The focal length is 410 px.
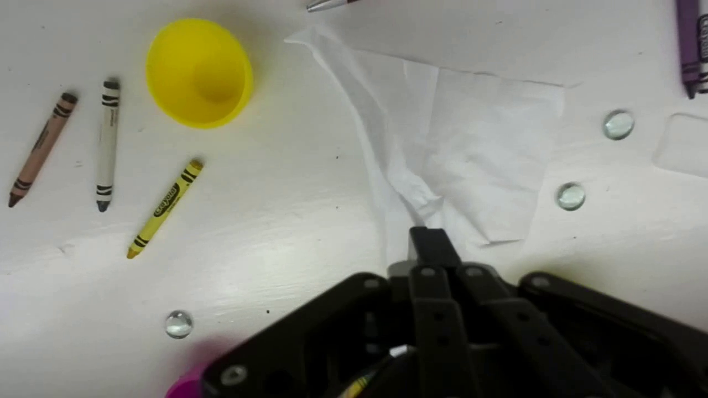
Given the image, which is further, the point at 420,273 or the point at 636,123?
the point at 636,123

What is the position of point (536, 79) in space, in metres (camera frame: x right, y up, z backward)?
(0.117, 0.079, -0.263)

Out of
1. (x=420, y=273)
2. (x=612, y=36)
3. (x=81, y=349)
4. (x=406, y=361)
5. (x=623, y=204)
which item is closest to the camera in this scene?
(x=406, y=361)

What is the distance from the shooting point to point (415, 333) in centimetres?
9.3

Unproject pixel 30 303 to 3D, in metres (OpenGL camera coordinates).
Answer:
(-0.244, -0.076, -0.305)

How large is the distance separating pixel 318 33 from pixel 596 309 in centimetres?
22.0

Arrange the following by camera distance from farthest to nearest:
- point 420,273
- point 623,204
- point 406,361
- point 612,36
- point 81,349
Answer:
point 81,349
point 623,204
point 612,36
point 420,273
point 406,361

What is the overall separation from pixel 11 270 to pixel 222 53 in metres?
0.23

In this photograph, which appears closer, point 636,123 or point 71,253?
point 636,123

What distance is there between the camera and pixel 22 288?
11.90 inches

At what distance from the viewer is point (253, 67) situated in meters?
0.26

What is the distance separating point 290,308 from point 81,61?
0.712ft

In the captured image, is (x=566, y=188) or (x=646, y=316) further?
(x=566, y=188)

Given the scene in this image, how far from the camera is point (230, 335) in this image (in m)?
0.31

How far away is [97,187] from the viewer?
0.902 ft

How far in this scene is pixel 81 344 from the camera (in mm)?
314

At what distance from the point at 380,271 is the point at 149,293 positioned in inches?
6.80

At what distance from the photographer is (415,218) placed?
0.938ft

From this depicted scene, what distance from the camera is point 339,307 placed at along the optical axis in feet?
0.36

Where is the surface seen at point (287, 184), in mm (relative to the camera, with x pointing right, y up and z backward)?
(-48, 12, -281)

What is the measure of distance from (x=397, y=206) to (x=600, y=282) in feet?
0.53

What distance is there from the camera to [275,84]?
26.4 cm

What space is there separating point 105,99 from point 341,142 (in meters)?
0.15
